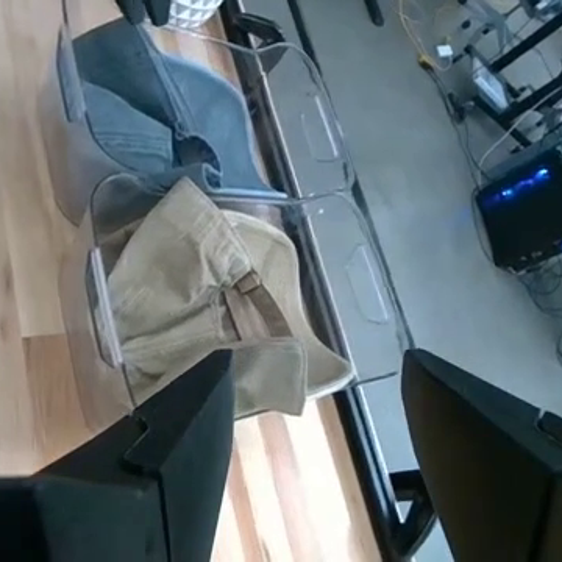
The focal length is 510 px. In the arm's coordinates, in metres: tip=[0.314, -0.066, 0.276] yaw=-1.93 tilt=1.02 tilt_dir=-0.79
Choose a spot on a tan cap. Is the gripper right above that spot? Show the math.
Tan cap: pixel (200, 297)
Going straight down, the gripper lands at: (40, 506)
Error right in the picture ≈ 0.073 m
Error up in the picture ≈ 0.149 m
Picture right, in the arm's axes = (cos(yaw), sin(yaw)) = (cos(-1.93), sin(-1.93)) = (-0.352, -0.936)
Picture up, in the arm's axes = (-sin(yaw), cos(yaw)) = (0.936, -0.352)
Move = error right * picture right + error up * picture up = 0.073 * (-0.352, -0.936) + 0.149 * (0.936, -0.352) = (0.114, -0.121) m
Goal = tip + move = (0.314, -0.066) + (0.114, -0.121) = (0.428, -0.187) m
Distance to move = sqrt(0.114^2 + (-0.121)^2) = 0.166 m
Lined up (within 0.02 m)? 0.166 >= 0.02, so no
